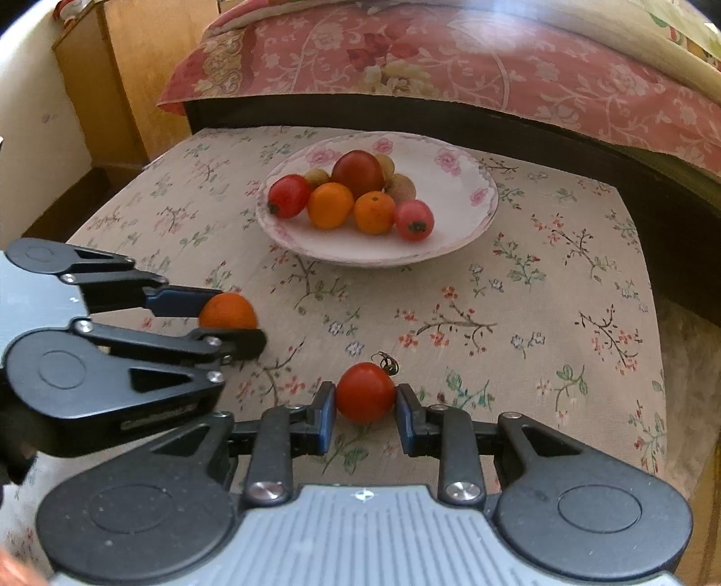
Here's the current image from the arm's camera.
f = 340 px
### The small red tomato at <364, 391> width (inches)? Format: JSON
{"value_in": 1.0}

### As seen in the photo, which lies farther from the camera: the plate or the orange at <331, 200>? Format: JSON
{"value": "plate"}

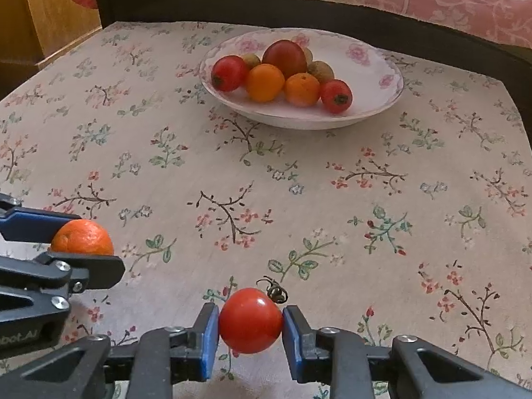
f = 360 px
### As seen in the photo, which lies farther from the camera: the flowered plate or the orange at <78, 235>? Format: JSON
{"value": "flowered plate"}

